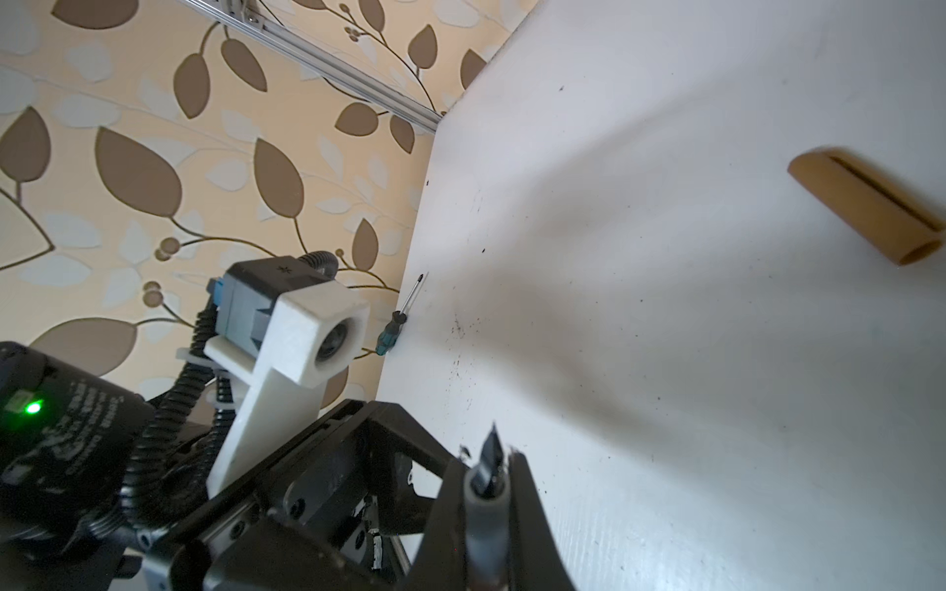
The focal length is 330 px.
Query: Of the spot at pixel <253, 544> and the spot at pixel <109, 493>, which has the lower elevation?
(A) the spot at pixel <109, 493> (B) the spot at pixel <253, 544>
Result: (B)
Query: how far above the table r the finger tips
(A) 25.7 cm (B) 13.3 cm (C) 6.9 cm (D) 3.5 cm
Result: (B)
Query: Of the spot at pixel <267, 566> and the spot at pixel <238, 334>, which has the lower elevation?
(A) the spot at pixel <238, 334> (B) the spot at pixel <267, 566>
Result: (B)
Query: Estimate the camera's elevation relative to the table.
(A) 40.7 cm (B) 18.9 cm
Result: (B)
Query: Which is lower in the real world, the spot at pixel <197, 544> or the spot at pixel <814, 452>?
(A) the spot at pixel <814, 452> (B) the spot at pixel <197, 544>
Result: (A)
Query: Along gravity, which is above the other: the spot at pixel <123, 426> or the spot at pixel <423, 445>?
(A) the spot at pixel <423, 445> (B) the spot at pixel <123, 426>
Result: (B)
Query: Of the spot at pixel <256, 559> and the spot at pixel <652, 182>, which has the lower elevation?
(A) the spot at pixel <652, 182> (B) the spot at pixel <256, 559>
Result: (A)
